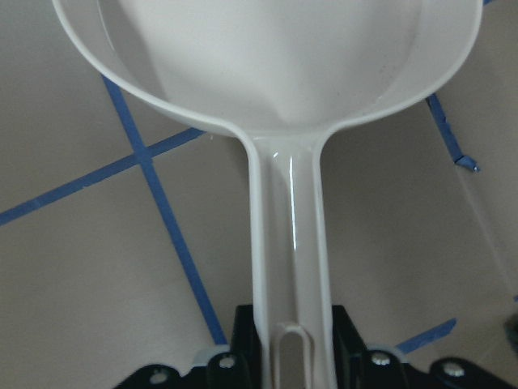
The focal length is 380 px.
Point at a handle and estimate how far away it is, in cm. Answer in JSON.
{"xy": [292, 296], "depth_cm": 14.9}
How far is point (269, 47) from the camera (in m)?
0.224
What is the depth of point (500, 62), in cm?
32.1
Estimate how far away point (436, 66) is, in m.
0.195
